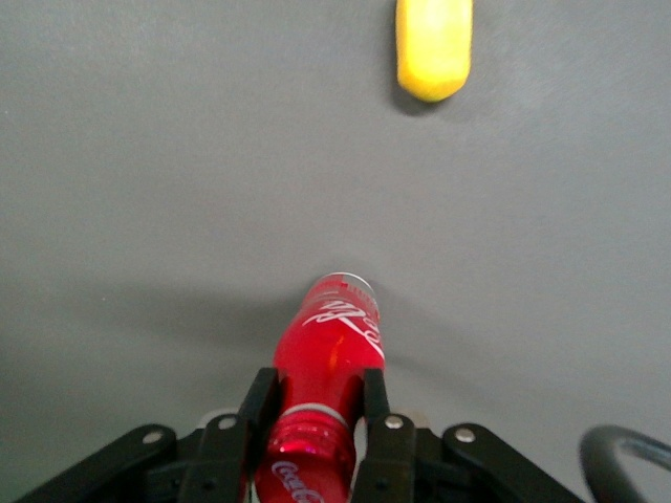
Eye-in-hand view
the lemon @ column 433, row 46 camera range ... 9in
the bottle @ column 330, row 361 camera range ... 6in
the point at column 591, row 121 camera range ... 11in
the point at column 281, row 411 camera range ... 5in
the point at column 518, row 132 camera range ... 11in
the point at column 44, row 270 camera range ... 12in
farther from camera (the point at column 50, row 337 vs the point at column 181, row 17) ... the point at column 50, row 337
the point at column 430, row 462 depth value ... 4in
